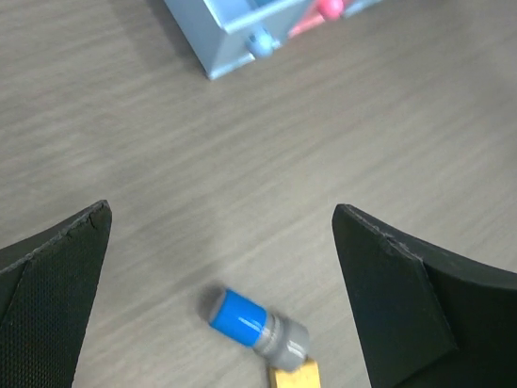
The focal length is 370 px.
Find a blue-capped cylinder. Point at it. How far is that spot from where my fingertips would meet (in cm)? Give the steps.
Where the fingertips would meet: pixel (225, 209), depth ≈ 14.9 cm
Blue-capped cylinder: pixel (277, 338), depth ≈ 24.0 cm
Ahead = object depth − fingertip depth = 24.0 − 14.9 = 9.1 cm
Right of the fingertips ≈ 3.2 cm
Down from the fingertips ≈ 9.6 cm
Straight-line distance = √(ahead² + right² + down²) = √(9.1² + 3.2² + 9.6²) = 13.6 cm
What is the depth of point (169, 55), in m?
0.288
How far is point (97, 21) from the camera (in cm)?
27.8
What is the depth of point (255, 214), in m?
0.281
